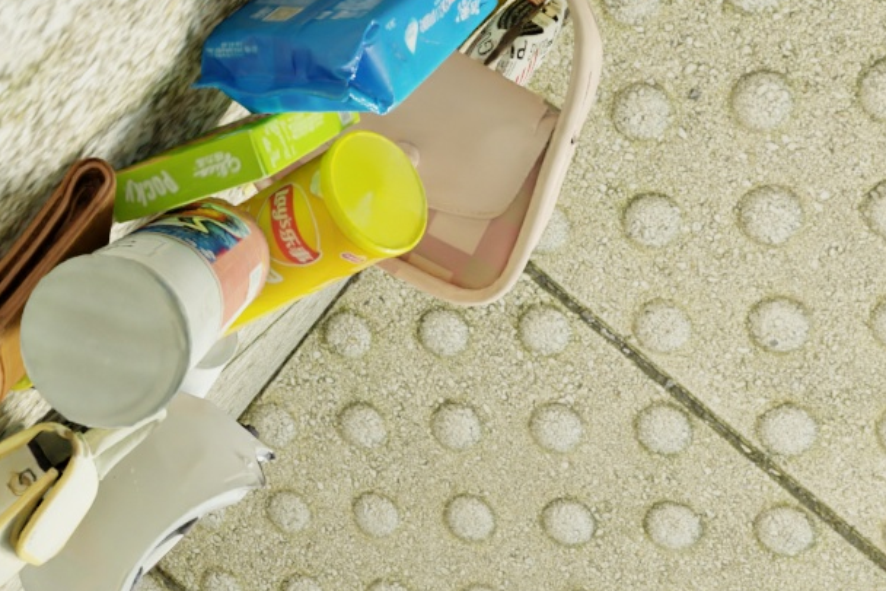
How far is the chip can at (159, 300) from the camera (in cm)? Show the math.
Edges: (227, 203), (54, 410)
Actual span across the line of sight ≈ 12.8 cm
Span in the image = √((227 − 54)² + (410 − 203)²) = 270 px
Focal length ≈ 1340 px
Distance from the camera = focal length × actual span / span in the image = 1340 × 12.8 / 270 = 63.5 cm
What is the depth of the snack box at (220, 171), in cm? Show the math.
Edges: (114, 196), (356, 115)
Actual span across the line of sight ≈ 13.2 cm
Span in the image = √((356 − 114)² + (196 − 115)²) = 255 px
Distance from the camera = focal length × actual span / span in the image = 1340 × 13.2 / 255 = 69.4 cm
